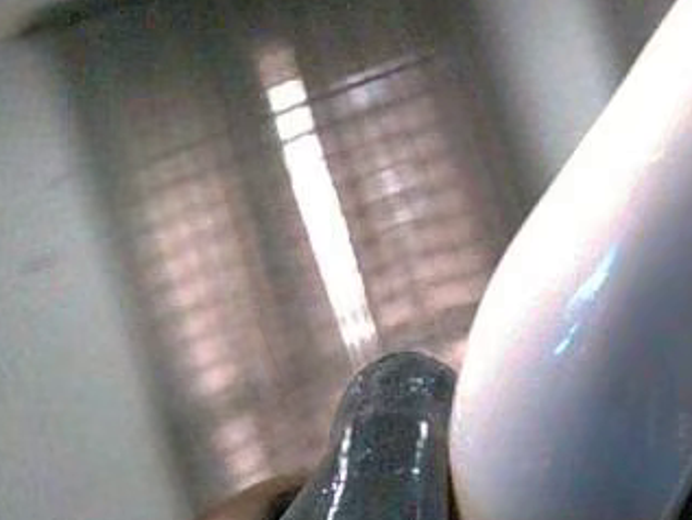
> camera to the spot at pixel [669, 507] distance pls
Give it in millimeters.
63 millimeters
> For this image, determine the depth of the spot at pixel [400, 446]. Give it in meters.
0.070 meters
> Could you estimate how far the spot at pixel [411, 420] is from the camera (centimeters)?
7.3 centimeters
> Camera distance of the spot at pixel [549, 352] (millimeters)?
64 millimeters
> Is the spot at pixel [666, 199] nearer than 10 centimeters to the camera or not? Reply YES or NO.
YES
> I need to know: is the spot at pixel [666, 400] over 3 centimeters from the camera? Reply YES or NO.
YES
